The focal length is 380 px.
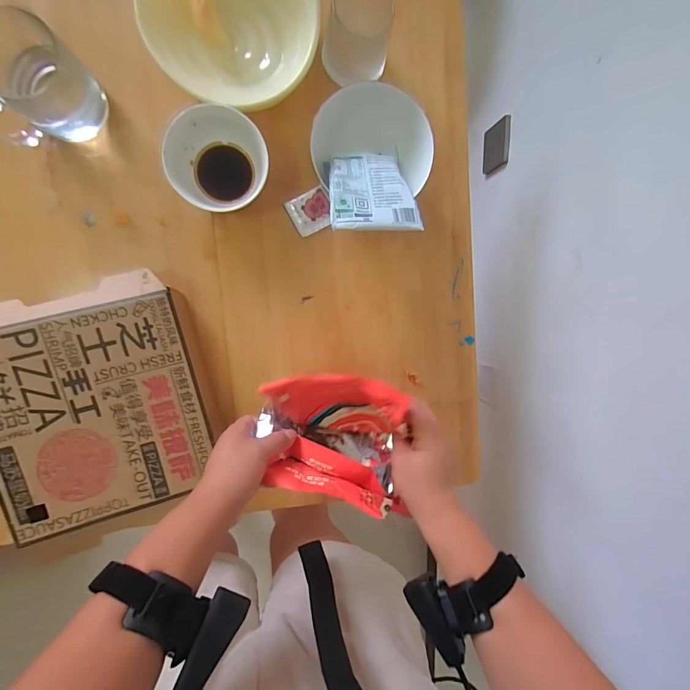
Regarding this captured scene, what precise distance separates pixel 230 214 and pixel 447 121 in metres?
0.31

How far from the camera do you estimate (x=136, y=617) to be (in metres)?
0.25

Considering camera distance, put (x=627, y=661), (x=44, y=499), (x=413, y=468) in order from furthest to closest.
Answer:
(x=627, y=661) → (x=44, y=499) → (x=413, y=468)

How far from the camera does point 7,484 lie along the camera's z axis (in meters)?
0.42

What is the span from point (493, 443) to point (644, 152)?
0.54m

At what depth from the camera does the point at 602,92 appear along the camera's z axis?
19.54 inches

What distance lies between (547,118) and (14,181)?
0.75m

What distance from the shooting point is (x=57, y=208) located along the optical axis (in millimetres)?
458

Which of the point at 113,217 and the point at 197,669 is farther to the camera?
the point at 113,217

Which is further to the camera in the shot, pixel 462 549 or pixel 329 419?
pixel 329 419

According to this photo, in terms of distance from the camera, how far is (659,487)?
1.468ft

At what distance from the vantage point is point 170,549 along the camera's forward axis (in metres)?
0.29

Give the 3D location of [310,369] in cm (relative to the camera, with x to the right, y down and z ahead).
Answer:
(-4.7, 3.4, 51.4)

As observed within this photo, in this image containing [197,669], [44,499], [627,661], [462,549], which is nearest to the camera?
[197,669]

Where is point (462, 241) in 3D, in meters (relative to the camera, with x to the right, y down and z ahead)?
(0.159, -0.140, 0.512)

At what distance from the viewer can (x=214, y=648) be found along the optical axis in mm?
281

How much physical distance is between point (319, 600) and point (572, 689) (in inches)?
9.40

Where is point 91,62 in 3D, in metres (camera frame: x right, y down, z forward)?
(-0.294, -0.328, 0.439)

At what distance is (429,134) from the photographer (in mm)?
420

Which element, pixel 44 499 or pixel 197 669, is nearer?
pixel 197 669

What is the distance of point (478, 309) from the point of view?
831 mm

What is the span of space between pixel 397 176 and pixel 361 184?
0.04 m

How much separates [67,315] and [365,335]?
35.0cm
